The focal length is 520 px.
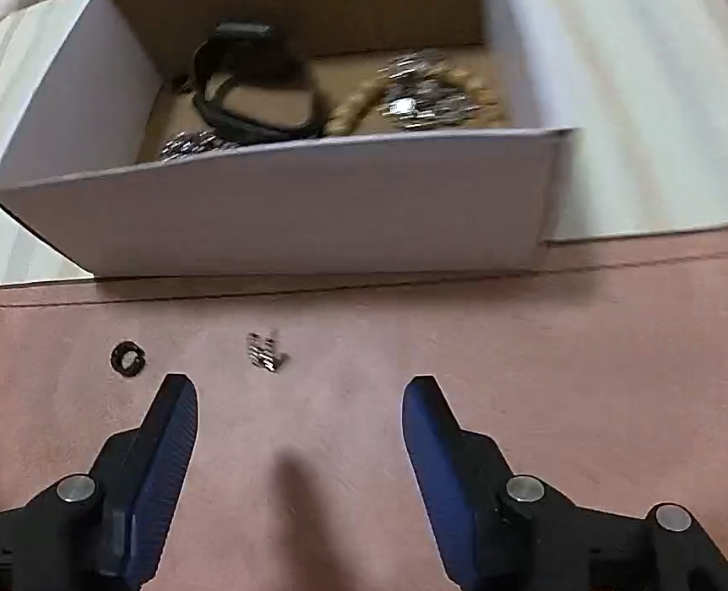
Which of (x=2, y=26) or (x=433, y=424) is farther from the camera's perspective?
(x=2, y=26)

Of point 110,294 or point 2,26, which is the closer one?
point 110,294

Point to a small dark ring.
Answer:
(129,357)

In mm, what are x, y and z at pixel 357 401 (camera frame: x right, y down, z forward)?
(-2, 34, 166)

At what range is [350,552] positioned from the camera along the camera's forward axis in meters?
0.147

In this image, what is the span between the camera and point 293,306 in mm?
184

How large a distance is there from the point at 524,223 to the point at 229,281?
0.109m

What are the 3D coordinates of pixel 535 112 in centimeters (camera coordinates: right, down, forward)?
(5.0, -5.1, 13.7)

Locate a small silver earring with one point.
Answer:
(266, 351)

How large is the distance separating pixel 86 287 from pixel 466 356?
159 millimetres

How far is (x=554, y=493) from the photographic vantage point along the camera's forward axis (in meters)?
0.079

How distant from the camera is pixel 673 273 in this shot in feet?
0.538

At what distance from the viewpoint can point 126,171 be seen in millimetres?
129

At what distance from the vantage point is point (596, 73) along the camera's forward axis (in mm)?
204

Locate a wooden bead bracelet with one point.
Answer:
(361, 104)

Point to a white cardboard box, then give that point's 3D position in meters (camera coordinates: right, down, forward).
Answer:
(285, 204), at (-0.022, -0.026, 0.144)

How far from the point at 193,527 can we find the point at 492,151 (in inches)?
5.78

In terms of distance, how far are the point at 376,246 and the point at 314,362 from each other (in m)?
0.044

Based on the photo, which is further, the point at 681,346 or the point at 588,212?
the point at 588,212

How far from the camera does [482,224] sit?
148mm

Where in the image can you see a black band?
(252, 87)

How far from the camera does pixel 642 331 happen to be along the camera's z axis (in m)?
0.158
